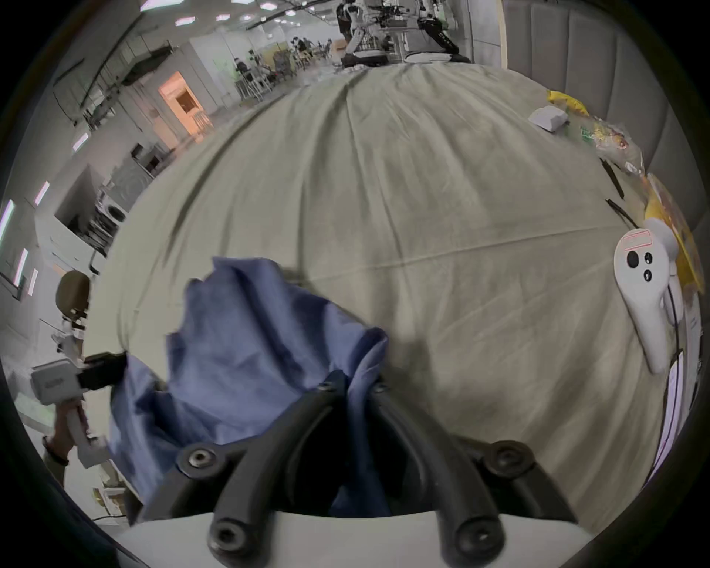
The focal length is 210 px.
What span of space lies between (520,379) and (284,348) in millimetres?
153

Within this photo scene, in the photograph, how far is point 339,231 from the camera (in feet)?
0.531

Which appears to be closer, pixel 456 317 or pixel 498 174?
pixel 456 317

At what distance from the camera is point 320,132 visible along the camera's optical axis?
0.815ft

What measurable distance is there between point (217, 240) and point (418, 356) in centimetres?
23.1

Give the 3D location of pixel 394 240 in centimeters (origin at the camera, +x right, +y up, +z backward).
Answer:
(2.8, 3.2, -14.7)

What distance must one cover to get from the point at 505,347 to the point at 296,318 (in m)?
0.130

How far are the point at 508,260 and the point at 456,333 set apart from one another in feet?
0.215

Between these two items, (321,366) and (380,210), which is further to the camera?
(380,210)

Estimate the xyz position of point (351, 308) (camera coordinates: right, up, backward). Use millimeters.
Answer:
(-2, -16, -135)

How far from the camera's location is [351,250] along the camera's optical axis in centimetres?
15.2

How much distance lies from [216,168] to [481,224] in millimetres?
443

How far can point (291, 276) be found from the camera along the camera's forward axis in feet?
0.512

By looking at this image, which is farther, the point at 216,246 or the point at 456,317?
the point at 216,246

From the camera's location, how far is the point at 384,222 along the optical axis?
0.155m

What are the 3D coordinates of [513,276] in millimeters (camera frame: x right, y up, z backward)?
(107, 5, -115)

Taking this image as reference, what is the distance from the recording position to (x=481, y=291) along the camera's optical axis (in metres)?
0.118

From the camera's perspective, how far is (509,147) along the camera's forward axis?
163 millimetres

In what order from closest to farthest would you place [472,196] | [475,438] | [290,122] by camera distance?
[475,438] → [472,196] → [290,122]

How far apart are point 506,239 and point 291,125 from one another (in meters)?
0.375

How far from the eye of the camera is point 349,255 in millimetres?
151

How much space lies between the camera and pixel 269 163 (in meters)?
0.245

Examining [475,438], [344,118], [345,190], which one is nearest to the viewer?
[475,438]
